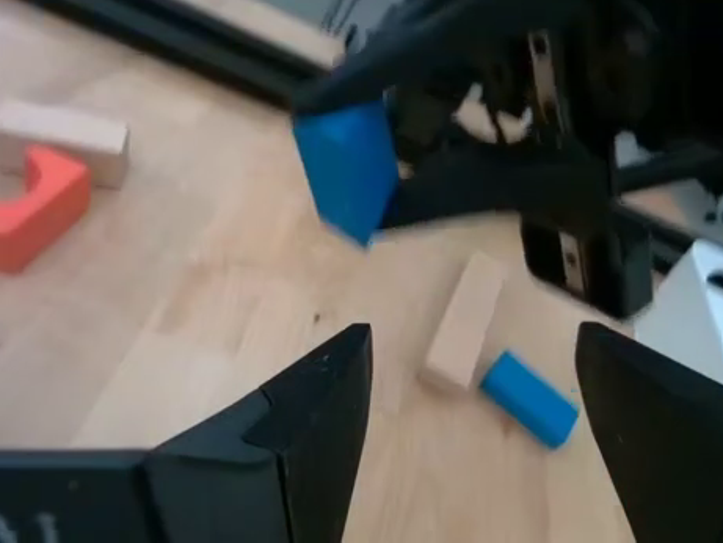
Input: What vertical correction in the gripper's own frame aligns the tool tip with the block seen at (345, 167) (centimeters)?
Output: 3.6 cm up
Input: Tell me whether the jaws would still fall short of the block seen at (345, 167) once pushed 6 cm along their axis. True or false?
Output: False
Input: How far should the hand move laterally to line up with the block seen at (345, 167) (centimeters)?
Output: 2.9 cm to the left
